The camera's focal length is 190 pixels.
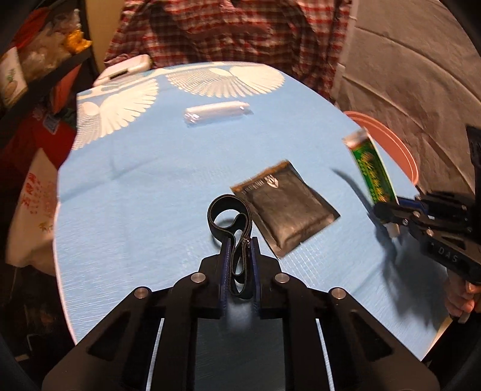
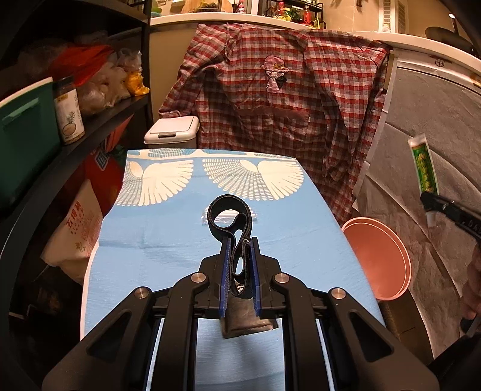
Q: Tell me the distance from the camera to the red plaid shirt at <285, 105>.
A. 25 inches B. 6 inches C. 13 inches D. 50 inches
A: A
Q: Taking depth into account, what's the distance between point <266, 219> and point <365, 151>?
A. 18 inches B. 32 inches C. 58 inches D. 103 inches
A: A
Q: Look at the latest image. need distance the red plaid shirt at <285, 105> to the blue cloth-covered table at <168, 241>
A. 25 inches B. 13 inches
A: A
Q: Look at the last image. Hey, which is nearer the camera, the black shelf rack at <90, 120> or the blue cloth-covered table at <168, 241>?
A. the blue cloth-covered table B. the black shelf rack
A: A
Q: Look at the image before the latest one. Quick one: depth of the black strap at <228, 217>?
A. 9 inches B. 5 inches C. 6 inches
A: C
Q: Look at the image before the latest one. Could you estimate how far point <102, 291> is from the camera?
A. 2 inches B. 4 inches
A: B
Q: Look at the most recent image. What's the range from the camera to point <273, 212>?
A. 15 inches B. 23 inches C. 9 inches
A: A
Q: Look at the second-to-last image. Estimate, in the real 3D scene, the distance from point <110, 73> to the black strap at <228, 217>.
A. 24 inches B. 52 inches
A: A
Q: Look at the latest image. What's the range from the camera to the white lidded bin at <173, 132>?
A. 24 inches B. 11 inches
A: A
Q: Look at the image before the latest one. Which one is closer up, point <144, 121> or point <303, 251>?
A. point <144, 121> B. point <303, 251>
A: B
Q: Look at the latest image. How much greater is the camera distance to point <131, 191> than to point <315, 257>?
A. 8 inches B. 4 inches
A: B
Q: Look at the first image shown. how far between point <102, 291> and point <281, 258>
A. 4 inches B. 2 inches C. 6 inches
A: C
